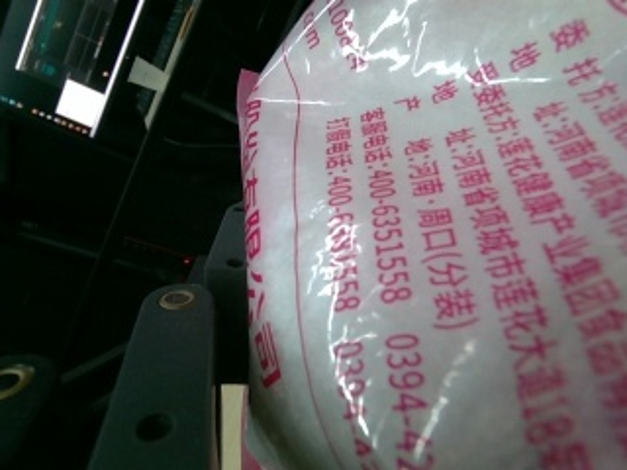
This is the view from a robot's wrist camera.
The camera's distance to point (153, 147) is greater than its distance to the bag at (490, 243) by 1142 mm.
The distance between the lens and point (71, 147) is 1900 mm.
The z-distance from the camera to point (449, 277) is 64 mm.
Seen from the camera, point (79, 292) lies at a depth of 1644 mm.
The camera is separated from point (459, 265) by 64 mm.
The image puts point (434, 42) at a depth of 84 mm.
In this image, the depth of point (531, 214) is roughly 66 mm.
